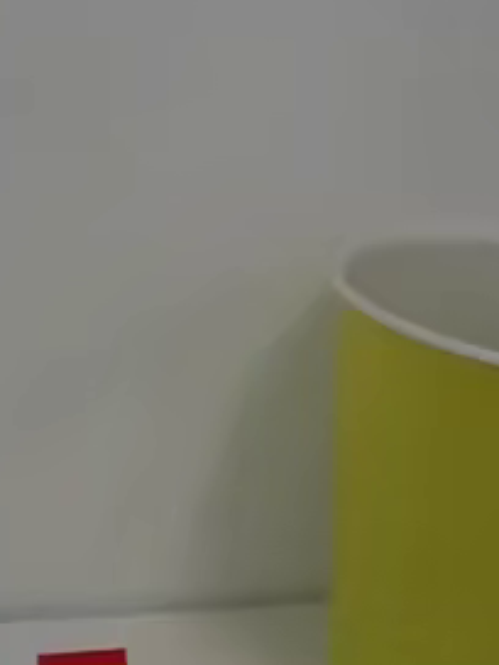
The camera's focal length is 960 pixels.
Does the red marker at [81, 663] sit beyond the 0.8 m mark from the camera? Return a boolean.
false
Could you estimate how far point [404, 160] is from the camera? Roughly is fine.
Somewhere near 50 cm.
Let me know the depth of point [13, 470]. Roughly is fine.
Point [13, 470] sits about 52 cm away.
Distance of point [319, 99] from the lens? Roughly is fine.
Approximately 48 cm.
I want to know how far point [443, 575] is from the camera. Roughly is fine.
Somewhere near 40 cm.
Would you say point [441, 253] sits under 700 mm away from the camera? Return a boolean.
true
